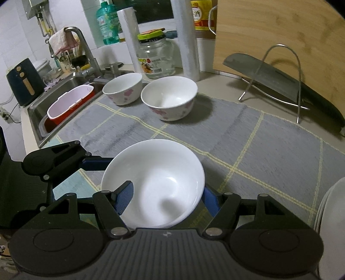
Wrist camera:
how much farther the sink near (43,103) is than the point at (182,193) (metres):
0.57
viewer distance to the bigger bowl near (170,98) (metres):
0.34
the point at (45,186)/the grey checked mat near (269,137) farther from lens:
grey checked mat near (269,137)
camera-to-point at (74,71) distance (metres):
0.86
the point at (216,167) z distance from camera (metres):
0.23
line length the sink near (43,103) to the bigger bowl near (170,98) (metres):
0.88
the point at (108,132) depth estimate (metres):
0.33
